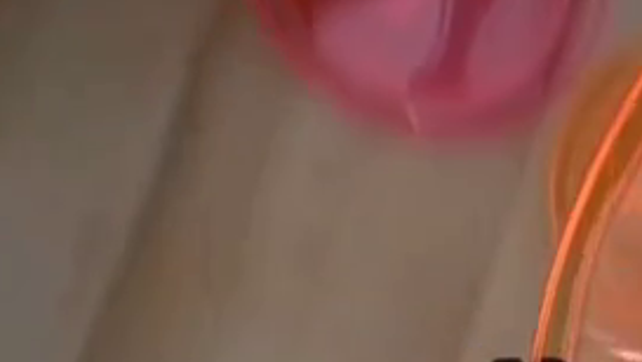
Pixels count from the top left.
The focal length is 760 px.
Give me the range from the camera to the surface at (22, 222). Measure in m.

0.286 meters

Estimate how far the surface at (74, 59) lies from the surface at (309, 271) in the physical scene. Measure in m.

0.111 meters

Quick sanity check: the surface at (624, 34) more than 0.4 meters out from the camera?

no

